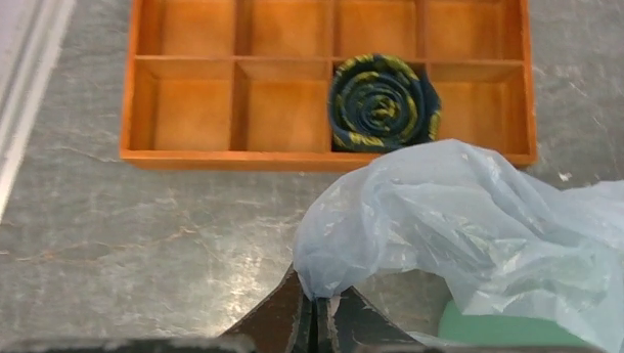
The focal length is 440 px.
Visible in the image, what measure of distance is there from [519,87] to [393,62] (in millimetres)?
117

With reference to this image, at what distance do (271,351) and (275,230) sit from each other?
13.05 inches

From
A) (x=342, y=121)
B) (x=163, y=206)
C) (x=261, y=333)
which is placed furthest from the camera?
(x=163, y=206)

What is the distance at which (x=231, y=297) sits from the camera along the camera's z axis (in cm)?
38.7

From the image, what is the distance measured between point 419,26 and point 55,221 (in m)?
0.382

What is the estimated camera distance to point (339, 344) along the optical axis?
0.237 ft

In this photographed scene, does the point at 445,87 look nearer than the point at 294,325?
No

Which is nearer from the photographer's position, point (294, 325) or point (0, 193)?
point (294, 325)

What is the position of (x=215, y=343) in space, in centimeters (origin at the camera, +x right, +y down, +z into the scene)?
(-0.7, 1.3, 3.3)

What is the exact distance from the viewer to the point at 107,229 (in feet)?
1.314

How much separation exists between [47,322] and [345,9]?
0.396m

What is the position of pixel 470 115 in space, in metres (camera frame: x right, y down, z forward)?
(0.148, -0.057, 0.415)

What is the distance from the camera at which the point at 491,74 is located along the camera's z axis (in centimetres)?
39.8

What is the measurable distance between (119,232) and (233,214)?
0.105 m

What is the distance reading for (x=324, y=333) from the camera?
0.081m

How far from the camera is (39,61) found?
0.435m

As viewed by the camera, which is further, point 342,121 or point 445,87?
point 445,87

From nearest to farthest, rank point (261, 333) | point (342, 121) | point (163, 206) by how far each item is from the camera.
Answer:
1. point (261, 333)
2. point (342, 121)
3. point (163, 206)

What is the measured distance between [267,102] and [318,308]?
0.341m

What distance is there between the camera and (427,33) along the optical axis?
0.404 m

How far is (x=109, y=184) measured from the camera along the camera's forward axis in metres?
0.409

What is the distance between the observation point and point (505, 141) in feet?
1.330

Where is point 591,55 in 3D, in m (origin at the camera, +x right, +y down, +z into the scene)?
(0.274, -0.118, 0.430)
